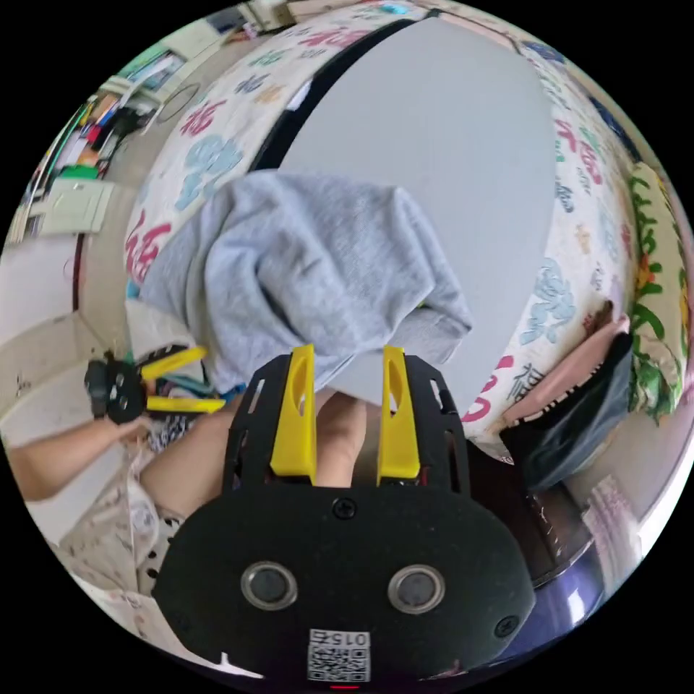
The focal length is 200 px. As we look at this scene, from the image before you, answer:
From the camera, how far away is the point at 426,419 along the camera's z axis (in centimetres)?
7.4

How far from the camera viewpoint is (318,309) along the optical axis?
0.210 metres

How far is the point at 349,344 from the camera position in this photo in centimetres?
23.0

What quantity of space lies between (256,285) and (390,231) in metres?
0.159

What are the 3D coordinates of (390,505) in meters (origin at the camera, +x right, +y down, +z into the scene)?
(0.011, 0.041, 0.044)

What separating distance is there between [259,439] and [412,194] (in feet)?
1.078

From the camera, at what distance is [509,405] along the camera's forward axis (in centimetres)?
36.7

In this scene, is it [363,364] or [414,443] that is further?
[363,364]

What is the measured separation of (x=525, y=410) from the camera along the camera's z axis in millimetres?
345

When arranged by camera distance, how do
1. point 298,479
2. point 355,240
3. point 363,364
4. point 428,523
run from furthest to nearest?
point 363,364
point 355,240
point 298,479
point 428,523

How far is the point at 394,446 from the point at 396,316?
0.185 meters

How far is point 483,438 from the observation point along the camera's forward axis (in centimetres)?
41.1

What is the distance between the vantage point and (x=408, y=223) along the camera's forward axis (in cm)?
18.6

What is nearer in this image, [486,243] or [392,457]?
[392,457]

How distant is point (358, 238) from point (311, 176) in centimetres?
10.9

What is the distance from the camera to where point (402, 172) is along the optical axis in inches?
8.63

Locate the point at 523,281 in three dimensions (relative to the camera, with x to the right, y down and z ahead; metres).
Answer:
(0.299, -0.119, 0.257)

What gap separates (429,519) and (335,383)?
266 mm

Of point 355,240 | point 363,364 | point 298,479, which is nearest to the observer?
point 298,479

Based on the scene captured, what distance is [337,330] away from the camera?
0.222 metres

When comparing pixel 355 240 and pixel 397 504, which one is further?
pixel 355 240

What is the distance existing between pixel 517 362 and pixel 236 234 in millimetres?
514

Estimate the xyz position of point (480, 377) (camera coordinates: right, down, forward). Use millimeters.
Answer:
(241, 48, 325)
